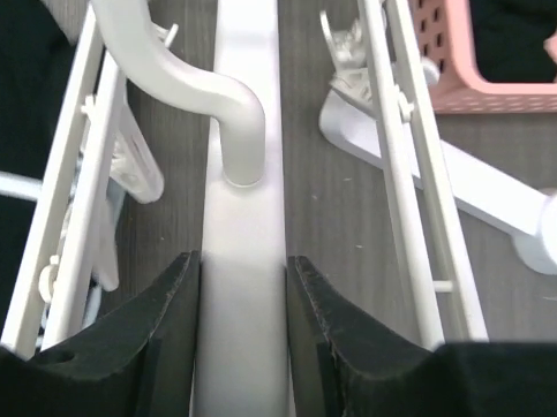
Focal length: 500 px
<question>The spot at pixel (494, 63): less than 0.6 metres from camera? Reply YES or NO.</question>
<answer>YES</answer>
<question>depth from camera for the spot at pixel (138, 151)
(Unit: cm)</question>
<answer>21.4 centimetres</answer>
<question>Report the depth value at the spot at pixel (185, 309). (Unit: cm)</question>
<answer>9.8 centimetres</answer>
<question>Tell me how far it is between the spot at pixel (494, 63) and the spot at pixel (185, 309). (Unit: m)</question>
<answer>0.292 metres</answer>
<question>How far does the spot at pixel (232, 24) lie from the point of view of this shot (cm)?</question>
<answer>18.1 centimetres</answer>
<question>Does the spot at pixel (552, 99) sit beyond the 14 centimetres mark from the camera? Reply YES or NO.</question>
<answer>YES</answer>
